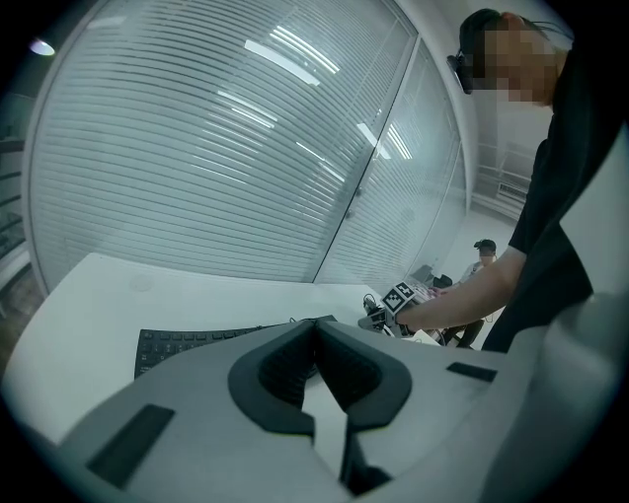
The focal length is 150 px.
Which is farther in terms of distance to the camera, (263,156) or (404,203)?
(404,203)

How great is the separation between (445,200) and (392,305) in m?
1.706

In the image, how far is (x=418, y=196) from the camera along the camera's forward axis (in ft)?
3.018

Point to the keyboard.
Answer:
(185, 346)

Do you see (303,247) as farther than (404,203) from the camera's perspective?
No

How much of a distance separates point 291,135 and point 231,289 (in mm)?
514

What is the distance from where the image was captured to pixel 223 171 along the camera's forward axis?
0.340 m

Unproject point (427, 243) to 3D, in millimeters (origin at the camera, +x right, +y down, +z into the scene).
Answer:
(1239, -91, 1408)

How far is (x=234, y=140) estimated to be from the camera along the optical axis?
1.035 ft

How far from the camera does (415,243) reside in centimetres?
122.5

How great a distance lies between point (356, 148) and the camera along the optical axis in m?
0.511

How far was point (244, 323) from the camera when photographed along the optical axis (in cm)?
34.0

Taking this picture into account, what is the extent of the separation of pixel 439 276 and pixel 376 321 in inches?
142.51

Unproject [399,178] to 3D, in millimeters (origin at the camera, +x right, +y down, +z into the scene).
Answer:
(478, -415, 720)

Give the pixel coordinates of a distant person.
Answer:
(482, 256)

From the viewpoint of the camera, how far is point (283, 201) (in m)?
0.472

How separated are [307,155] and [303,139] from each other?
53mm

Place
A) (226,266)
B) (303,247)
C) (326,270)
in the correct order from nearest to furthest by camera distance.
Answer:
(226,266) → (303,247) → (326,270)

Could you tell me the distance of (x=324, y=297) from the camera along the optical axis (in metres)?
0.634
